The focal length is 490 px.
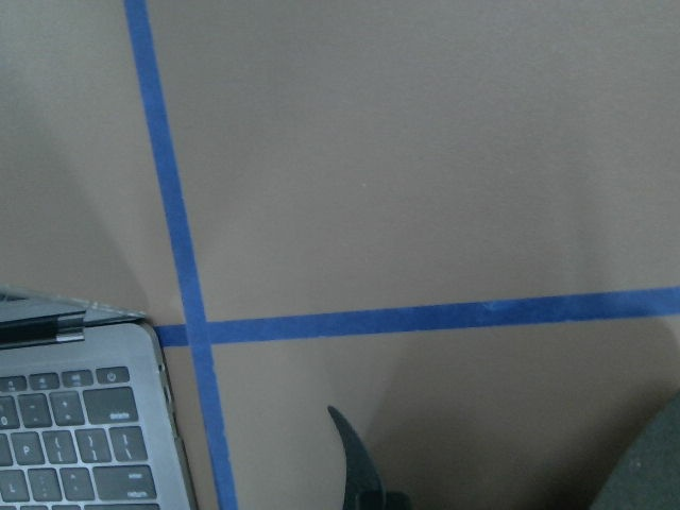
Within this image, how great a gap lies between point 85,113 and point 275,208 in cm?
9.6

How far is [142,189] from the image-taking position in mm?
212

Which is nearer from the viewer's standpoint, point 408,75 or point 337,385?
point 408,75

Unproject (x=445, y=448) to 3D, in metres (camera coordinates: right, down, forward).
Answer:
(0.042, 0.079, 0.197)

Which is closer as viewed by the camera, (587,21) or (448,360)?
(587,21)

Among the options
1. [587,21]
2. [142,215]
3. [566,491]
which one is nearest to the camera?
[587,21]

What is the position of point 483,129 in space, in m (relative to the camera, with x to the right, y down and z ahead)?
(0.052, -0.045, 0.177)

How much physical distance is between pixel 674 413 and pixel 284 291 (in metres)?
0.146

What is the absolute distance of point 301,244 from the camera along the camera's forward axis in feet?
0.653

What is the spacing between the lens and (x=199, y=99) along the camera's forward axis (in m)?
0.200

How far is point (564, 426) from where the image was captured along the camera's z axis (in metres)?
0.185

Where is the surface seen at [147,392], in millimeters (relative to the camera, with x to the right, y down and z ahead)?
(-85, 61, 215)

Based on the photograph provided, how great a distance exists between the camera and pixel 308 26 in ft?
0.609

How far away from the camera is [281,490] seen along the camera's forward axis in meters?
0.217

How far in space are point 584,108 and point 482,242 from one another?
5.7 cm

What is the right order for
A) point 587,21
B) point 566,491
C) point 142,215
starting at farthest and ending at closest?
point 142,215 > point 566,491 > point 587,21

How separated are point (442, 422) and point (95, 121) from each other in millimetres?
194

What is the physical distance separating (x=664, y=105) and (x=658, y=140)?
12 mm

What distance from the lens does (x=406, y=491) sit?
204mm

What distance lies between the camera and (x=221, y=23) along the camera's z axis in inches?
7.61

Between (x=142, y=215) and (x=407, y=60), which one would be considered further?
(x=142, y=215)

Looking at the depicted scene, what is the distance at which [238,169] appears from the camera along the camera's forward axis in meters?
0.201

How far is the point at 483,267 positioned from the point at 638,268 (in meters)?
0.052
